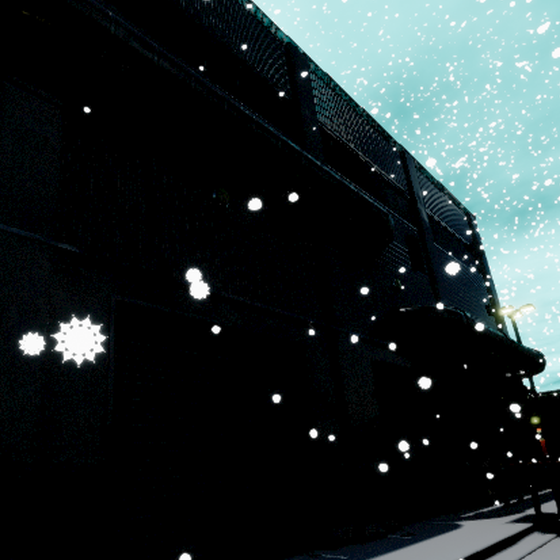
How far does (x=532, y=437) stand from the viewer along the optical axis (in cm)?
2148

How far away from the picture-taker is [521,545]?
29.2 feet

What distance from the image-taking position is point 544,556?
8163 millimetres

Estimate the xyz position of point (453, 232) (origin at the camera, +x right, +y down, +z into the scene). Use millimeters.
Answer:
(8626, -2192, 23596)

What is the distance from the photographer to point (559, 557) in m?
8.00

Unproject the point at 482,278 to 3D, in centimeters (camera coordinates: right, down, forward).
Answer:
(1068, 16, 2487)

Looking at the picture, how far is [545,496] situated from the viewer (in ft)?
55.4

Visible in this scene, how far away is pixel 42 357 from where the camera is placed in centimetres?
531

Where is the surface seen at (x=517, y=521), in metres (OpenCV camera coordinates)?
(5.89, 6.14, 10.99)

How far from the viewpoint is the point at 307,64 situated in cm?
1573

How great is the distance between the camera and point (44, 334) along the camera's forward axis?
544 cm

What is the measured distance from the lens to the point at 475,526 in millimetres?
10474

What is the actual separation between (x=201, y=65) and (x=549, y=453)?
18.0 m
